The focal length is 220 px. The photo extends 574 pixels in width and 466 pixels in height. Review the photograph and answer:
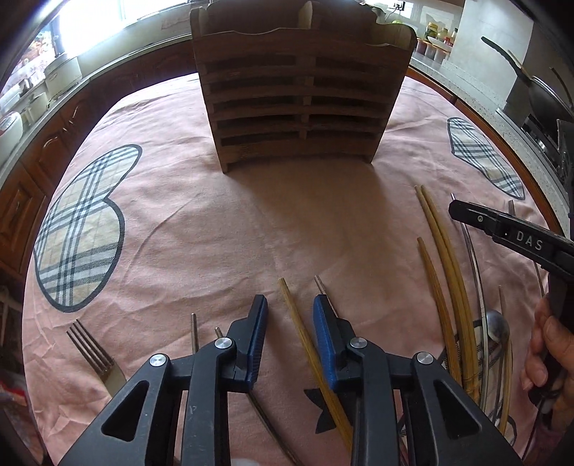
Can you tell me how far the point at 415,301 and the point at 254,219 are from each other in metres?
0.130

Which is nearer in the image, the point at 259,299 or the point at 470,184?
the point at 259,299

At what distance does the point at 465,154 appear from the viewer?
232 millimetres

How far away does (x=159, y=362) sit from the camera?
0.225 ft

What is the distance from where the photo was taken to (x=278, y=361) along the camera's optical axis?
0.388 ft

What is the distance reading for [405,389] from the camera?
65mm

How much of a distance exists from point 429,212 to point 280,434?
0.664 ft

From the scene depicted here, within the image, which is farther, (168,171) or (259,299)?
(168,171)

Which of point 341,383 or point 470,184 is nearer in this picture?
point 341,383

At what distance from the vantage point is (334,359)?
0.247ft

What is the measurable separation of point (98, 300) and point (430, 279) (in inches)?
10.05

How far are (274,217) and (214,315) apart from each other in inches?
3.19

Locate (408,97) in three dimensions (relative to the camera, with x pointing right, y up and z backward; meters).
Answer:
(0.223, 0.262, -0.306)

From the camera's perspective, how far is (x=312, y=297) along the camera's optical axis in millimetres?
137

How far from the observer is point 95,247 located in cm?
15.0

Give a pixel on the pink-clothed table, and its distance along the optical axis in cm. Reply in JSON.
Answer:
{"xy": [201, 222], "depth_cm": 16.3}

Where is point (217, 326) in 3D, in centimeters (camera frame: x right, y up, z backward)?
(-4.1, -5.2, -12.7)

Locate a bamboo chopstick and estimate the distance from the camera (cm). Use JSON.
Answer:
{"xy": [309, 344], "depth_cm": 11.9}

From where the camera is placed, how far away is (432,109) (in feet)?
0.975
